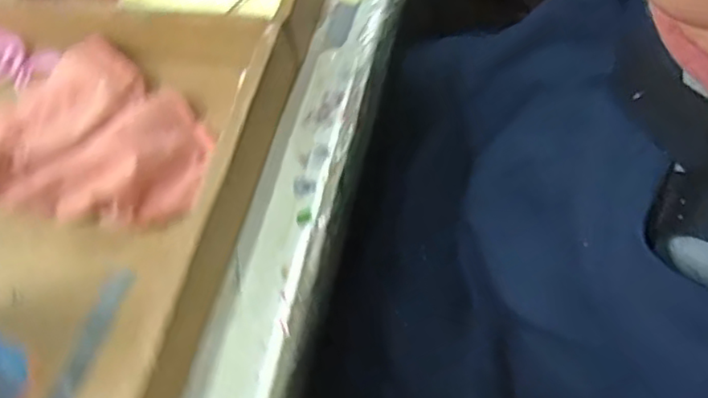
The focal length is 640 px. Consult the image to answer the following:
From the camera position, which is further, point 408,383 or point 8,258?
point 408,383

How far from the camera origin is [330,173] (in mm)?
451

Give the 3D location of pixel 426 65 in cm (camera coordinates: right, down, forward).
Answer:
(6.8, -12.6, 59.4)

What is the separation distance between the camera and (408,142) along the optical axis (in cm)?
56.3

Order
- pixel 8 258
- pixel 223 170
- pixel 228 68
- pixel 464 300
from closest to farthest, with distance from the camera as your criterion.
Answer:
pixel 223 170, pixel 8 258, pixel 228 68, pixel 464 300

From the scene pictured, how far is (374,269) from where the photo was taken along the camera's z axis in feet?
1.864

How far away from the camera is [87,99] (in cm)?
47.9

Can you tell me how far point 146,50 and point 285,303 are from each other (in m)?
0.237

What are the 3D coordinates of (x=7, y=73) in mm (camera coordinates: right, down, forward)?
(-283, -103, 529)

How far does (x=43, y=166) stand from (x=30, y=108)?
3.05 inches

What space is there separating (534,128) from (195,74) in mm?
261

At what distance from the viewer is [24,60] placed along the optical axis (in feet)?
1.737

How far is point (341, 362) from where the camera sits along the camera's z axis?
0.548 meters

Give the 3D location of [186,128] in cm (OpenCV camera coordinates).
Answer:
(-12.2, -5.2, 47.0)

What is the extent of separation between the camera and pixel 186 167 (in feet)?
1.472

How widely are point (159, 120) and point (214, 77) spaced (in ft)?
0.197

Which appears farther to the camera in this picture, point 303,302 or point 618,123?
point 303,302

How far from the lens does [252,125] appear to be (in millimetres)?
434

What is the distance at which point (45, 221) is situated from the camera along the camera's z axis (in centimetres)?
45.1

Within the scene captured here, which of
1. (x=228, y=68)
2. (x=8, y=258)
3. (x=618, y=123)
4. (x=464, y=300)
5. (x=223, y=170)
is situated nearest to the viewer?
(x=618, y=123)

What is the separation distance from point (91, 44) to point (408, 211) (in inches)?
11.53

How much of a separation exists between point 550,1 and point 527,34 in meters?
0.041

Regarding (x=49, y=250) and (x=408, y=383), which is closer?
(x=49, y=250)
